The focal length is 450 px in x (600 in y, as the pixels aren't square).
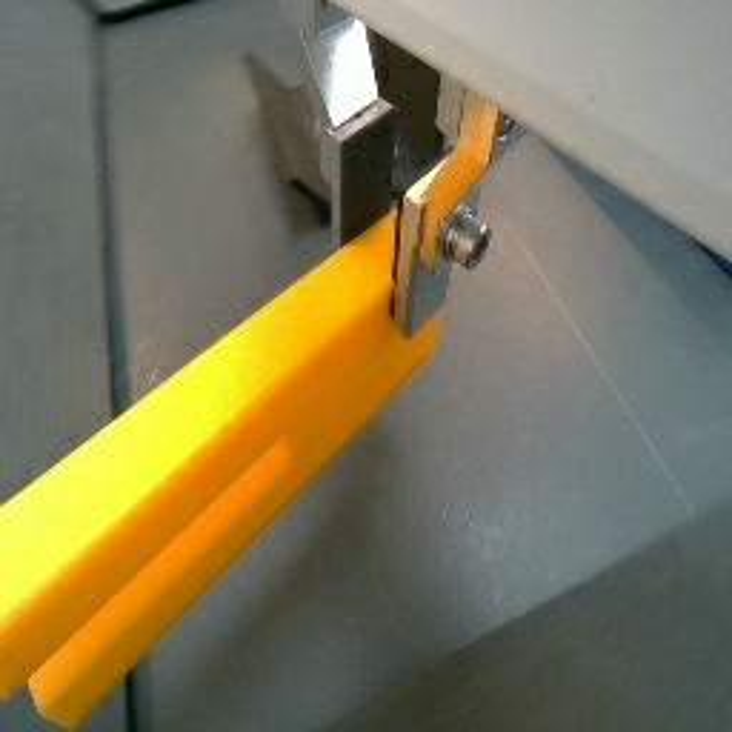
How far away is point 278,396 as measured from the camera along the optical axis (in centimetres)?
12.9

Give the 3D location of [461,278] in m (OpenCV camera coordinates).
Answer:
(0.063, -0.041, 0.272)

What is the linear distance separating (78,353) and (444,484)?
196 mm

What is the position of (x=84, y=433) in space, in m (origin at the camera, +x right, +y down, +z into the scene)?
(-0.132, 0.023, 0.214)

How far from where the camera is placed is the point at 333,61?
0.132 meters

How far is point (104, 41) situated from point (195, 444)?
1.456 feet

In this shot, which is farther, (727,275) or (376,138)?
(727,275)

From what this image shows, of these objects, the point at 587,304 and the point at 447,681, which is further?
the point at 587,304

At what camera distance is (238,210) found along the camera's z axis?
12.19 inches

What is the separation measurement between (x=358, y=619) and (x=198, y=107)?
0.328m

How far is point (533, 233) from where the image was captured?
286 millimetres

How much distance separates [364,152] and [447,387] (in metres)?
0.120

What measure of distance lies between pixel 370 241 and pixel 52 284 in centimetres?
19.5

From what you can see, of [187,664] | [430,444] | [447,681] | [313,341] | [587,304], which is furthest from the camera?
[587,304]

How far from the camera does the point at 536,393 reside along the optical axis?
23.5 centimetres

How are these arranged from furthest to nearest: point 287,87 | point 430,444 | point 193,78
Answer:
point 193,78 → point 287,87 → point 430,444

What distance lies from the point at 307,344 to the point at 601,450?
16.4 centimetres

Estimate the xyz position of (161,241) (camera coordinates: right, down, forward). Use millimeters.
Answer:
(-132, -64, 300)

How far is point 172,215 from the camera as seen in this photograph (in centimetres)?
31.1

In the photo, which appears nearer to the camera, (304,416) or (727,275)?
(304,416)

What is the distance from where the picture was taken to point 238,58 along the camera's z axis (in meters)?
0.398

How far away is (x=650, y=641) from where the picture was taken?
0.150 metres

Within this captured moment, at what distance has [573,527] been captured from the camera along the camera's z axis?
20.4 centimetres
